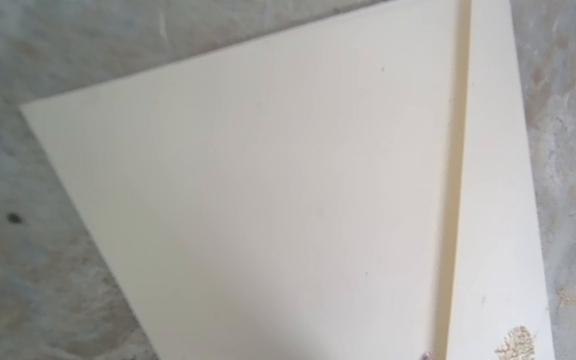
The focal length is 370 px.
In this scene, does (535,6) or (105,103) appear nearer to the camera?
(105,103)

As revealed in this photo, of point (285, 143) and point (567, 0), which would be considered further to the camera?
point (567, 0)

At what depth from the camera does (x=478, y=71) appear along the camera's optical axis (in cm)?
10.0

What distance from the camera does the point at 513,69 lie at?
104 millimetres

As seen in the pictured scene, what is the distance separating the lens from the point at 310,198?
0.086 m

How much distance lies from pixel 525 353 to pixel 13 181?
146 mm

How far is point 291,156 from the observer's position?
84mm

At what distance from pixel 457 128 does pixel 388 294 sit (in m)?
0.046

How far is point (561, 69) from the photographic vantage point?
110 millimetres

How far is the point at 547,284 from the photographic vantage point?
113 millimetres

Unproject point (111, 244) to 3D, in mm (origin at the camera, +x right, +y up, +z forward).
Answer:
(-33, -12, 74)

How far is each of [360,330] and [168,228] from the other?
52 mm

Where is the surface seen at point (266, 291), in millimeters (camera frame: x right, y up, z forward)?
(-5, -24, 83)

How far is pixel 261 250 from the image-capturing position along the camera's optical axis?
0.269 feet

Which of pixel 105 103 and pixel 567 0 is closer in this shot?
pixel 105 103

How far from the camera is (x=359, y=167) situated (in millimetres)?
89
